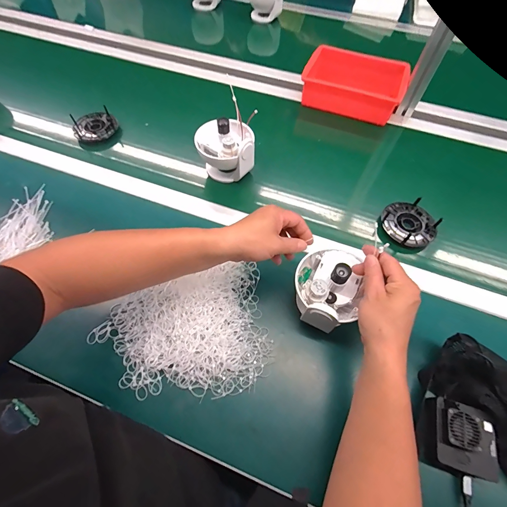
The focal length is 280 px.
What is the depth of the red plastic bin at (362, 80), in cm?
72.9
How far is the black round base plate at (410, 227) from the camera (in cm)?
54.1
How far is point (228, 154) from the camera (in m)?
0.538
